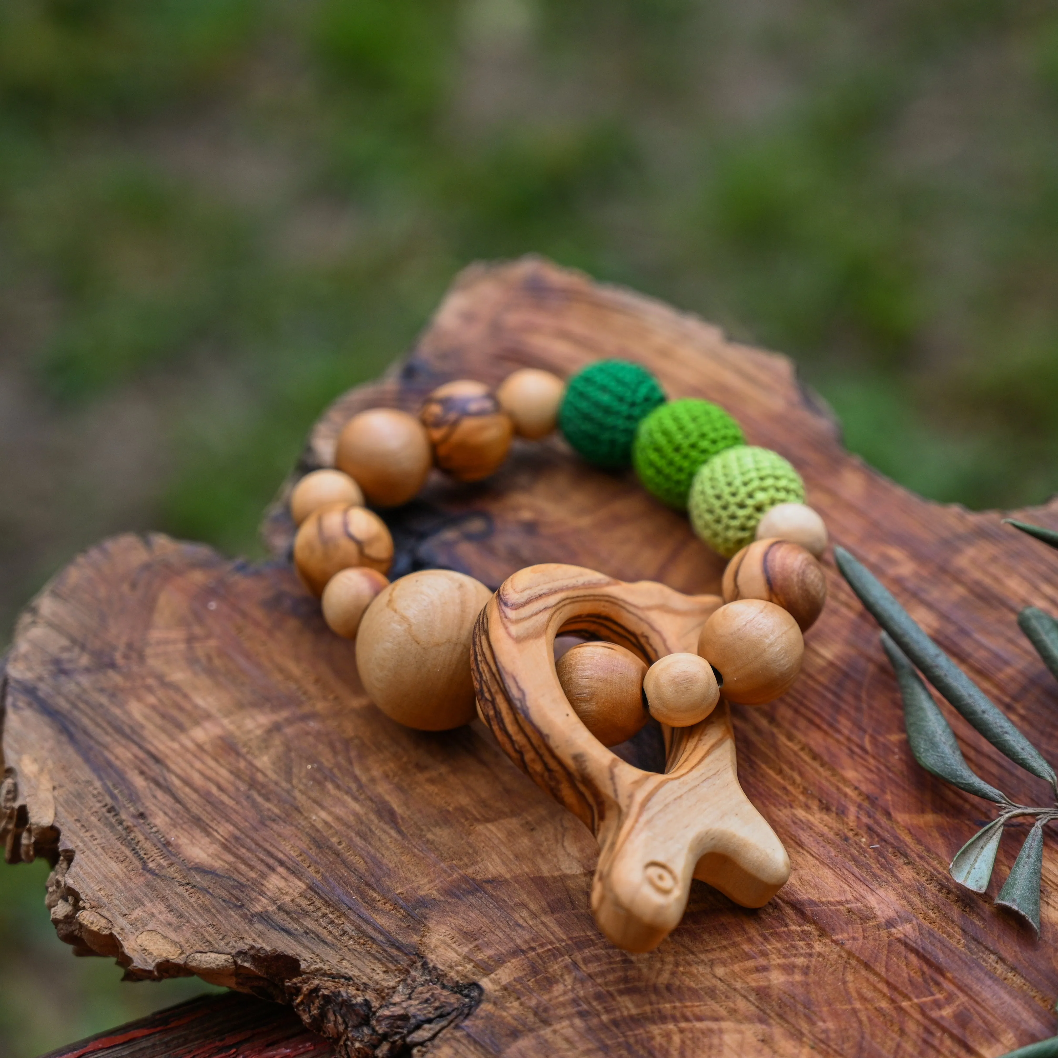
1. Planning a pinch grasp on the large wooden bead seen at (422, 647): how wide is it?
0.029 meters.
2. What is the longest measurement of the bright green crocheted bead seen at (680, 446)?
0.023 meters.
